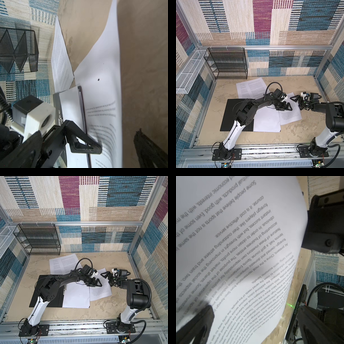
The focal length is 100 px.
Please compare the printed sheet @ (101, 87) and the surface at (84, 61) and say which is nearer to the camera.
the printed sheet @ (101, 87)
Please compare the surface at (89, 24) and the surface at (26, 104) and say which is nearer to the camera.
the surface at (26, 104)
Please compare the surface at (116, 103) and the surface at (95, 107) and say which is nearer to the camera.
the surface at (116, 103)
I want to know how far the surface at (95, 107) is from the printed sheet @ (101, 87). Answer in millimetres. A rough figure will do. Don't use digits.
forty-two millimetres
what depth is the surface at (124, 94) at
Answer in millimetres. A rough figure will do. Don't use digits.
one hundred twenty-one millimetres
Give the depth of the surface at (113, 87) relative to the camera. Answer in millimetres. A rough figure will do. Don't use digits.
one hundred thirty-eight millimetres
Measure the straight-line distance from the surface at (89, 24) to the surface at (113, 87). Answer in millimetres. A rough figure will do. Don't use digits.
one hundred twenty-five millimetres
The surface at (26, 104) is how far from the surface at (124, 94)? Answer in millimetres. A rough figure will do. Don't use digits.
one hundred thirty-two millimetres
